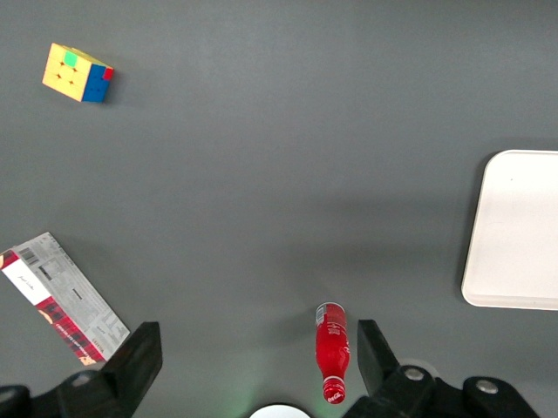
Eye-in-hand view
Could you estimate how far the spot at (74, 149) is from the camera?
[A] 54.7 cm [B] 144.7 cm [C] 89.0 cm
[A]

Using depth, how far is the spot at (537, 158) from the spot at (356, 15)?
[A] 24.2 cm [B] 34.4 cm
[B]

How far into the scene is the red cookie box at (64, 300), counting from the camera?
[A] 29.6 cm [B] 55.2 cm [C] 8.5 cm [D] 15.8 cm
[B]

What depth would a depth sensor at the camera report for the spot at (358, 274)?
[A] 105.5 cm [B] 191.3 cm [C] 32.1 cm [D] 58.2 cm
[D]

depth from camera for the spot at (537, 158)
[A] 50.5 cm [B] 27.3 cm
[A]

